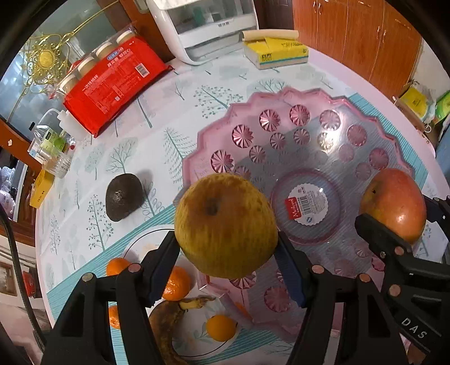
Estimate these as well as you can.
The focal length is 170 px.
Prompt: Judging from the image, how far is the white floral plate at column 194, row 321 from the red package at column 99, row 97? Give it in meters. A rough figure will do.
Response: ~0.51 meters

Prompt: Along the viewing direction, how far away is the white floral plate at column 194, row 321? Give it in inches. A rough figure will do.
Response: ~7 inches

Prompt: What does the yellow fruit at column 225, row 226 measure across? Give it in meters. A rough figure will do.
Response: ~0.06 meters

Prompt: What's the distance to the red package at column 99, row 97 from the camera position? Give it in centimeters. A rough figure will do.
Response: ~31 centimeters

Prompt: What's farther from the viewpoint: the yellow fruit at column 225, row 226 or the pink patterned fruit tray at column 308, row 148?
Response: the pink patterned fruit tray

